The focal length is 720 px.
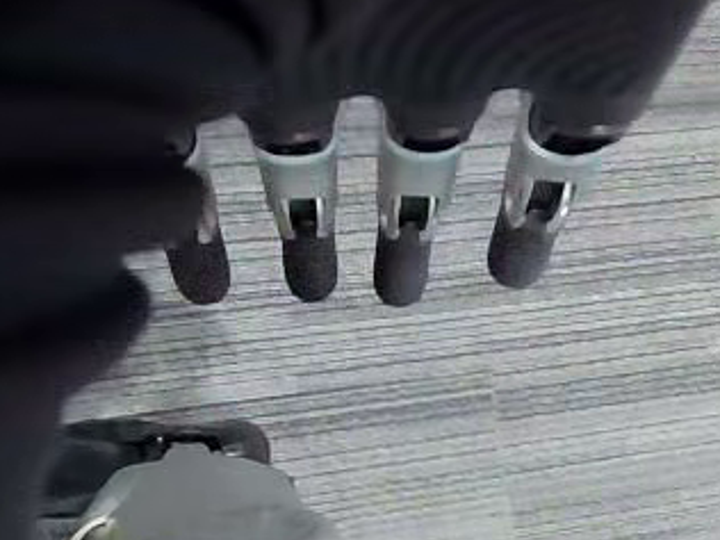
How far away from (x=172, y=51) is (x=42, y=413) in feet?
0.124

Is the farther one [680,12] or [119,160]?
[680,12]

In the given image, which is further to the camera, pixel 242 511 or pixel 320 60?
pixel 242 511

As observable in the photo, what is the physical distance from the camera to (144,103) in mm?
65

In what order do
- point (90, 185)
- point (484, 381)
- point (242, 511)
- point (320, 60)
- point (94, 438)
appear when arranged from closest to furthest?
point (90, 185) → point (320, 60) → point (242, 511) → point (94, 438) → point (484, 381)

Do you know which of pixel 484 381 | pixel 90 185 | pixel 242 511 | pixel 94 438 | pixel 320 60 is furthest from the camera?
pixel 484 381

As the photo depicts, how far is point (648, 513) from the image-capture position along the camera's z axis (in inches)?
23.71

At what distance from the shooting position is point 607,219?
0.646 metres

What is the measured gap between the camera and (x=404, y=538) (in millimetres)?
564

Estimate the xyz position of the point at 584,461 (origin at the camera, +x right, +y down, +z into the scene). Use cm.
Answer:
(18.8, 16.1, 60.2)

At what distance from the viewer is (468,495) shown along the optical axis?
22.82 inches

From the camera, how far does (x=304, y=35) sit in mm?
81

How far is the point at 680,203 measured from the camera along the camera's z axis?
0.660 m

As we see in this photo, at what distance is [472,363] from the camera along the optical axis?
23.72 inches

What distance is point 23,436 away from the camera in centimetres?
6.9

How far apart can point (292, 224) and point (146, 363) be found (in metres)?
0.419

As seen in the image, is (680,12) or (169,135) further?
(680,12)

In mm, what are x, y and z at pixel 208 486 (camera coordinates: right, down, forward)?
(-62, 89, 284)

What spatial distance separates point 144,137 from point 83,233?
11mm

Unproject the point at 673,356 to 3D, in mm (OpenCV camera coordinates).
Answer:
(267, 76, 633)

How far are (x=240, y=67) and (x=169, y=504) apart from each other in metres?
0.232

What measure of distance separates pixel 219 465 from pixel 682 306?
0.479 m

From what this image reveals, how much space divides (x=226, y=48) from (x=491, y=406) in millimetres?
559
